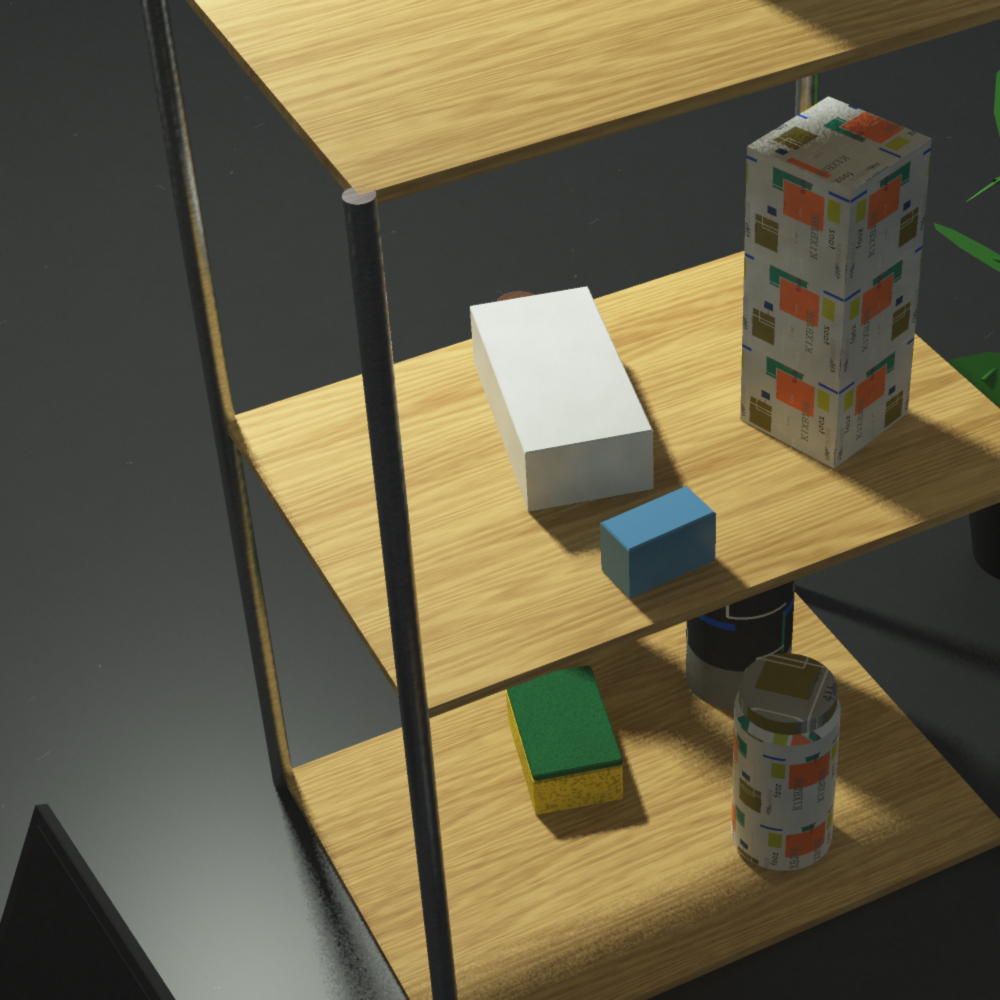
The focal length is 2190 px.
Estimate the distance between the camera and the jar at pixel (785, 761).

138 cm

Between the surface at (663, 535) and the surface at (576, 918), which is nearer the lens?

the surface at (663, 535)

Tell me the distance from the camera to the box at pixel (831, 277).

120 cm

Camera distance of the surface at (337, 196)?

215 cm

